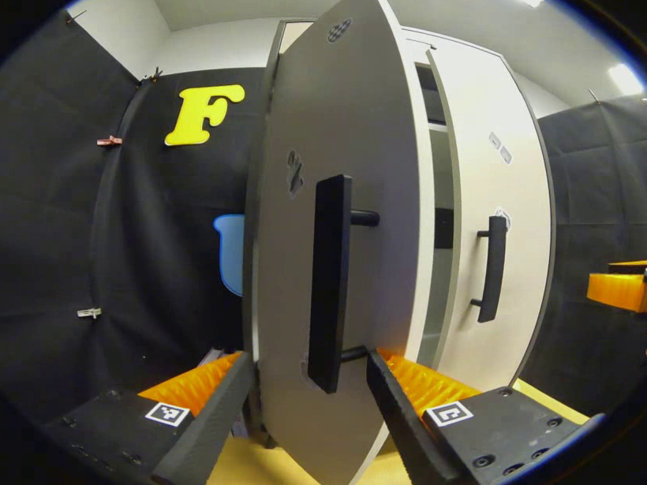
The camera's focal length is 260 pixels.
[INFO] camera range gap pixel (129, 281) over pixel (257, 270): 34 centimetres
